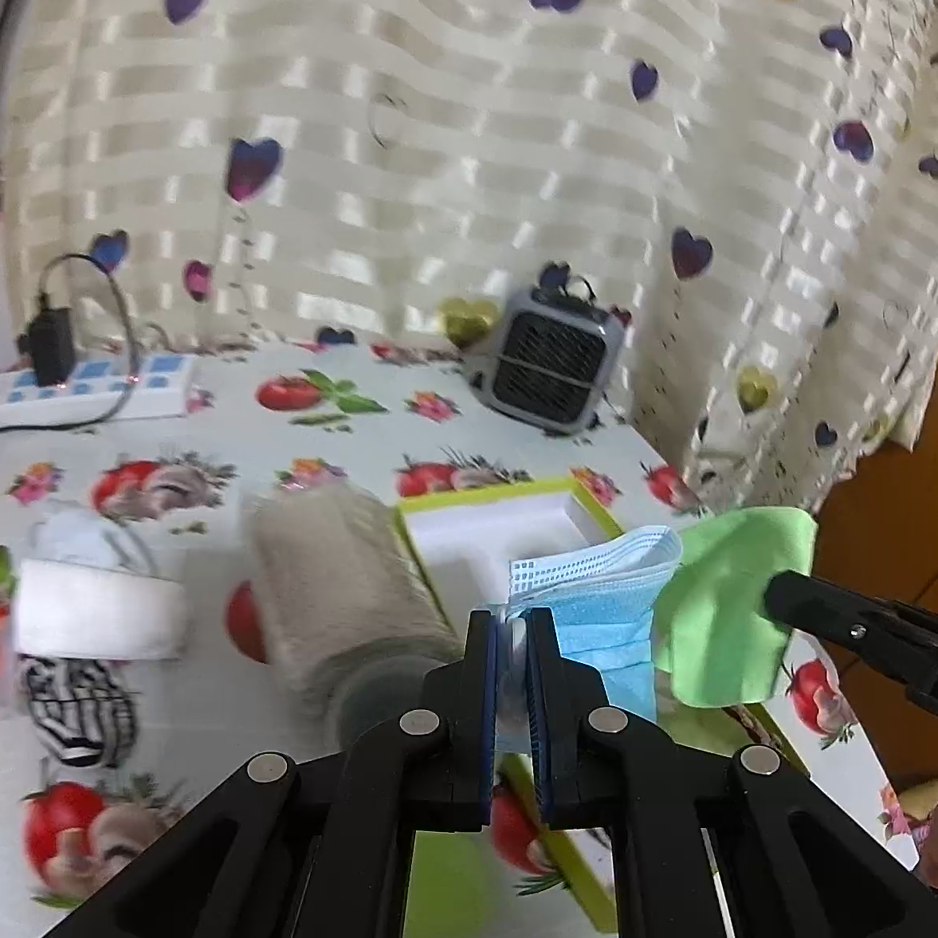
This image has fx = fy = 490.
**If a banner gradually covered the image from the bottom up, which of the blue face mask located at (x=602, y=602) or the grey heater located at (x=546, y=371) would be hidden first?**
the blue face mask

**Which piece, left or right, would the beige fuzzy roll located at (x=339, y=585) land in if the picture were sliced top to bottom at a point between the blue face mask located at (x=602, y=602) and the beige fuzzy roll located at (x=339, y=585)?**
left

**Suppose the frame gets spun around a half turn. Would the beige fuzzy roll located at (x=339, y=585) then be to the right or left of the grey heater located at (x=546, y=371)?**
right

